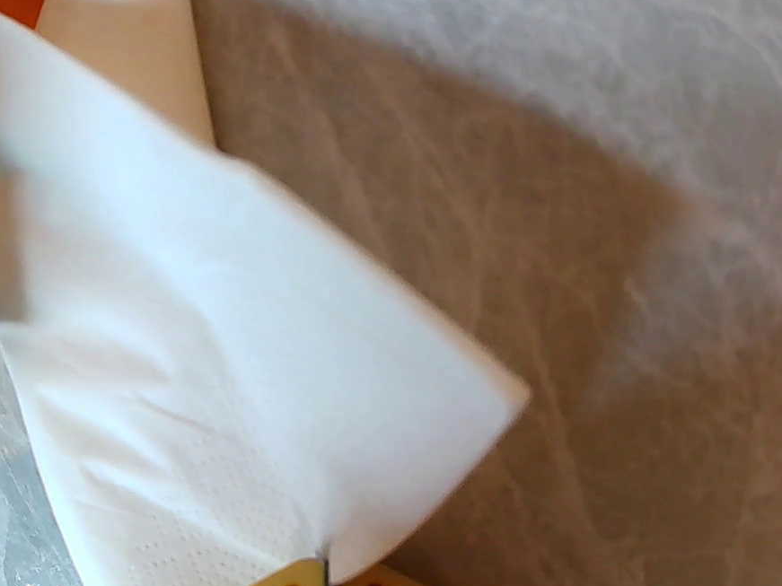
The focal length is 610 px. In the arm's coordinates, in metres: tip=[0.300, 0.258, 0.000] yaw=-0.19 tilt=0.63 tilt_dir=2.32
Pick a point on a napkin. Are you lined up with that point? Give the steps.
Napkin: pixel (241, 399)
Spot straight below the gripper: (342, 562)
Offset right in the image ≈ -0.012 m
Offset up in the image ≈ 0.030 m
Image right, in the arm's axes = (cos(yaw), sin(yaw)) = (cos(-0.19), sin(-0.19)) = (0.982, -0.189)
Image up, in the arm's axes = (-sin(yaw), cos(yaw)) = (0.189, 0.982)
Move = offset right · image right + offset up · image up = -0.012 · (0.982, -0.189) + 0.030 · (0.189, 0.982) = (-0.006, 0.032) m
New position = tip + move = (0.300, 0.258) + (-0.006, 0.032) = (0.294, 0.290) m
Length of the move = √((-0.006)² + 0.032²) = 0.033 m
Lined up (within 0.02 m)? 0.033 ≥ 0.02, so no
